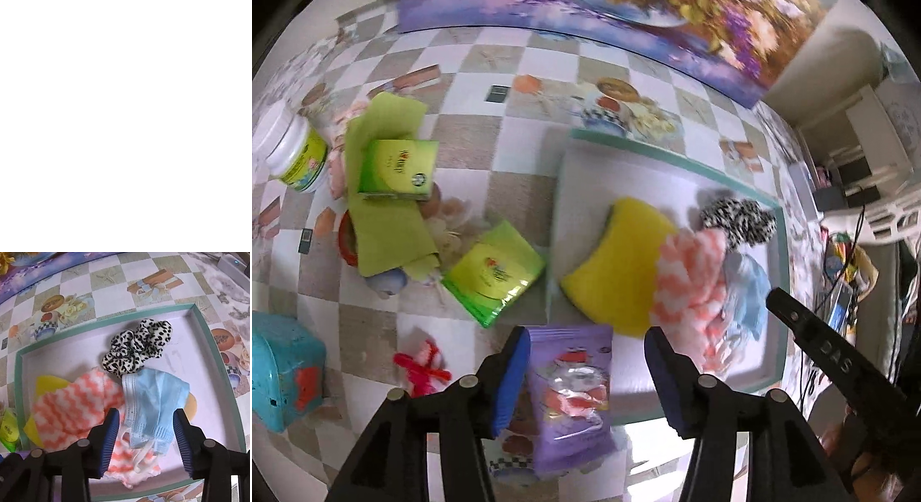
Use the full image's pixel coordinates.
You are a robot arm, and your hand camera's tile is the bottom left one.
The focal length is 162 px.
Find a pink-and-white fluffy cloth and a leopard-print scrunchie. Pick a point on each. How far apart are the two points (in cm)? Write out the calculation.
Pink-and-white fluffy cloth: pixel (73, 408), depth ≈ 15.4 cm
Leopard-print scrunchie: pixel (138, 348), depth ≈ 19.8 cm
Offset across the image ≈ 9.5 cm
Depth offset = 19.8 − 15.4 = 4.4 cm
Straight-line distance = √(offset across the image² + depth offset²) = √(9.5² + 4.4²) = 10.5 cm
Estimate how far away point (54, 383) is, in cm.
17.9
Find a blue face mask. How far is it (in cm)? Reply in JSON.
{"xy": [154, 398], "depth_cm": 17.4}
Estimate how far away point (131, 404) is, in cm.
17.3
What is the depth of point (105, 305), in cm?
24.7
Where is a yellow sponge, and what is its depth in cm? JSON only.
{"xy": [47, 382], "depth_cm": 17.9}
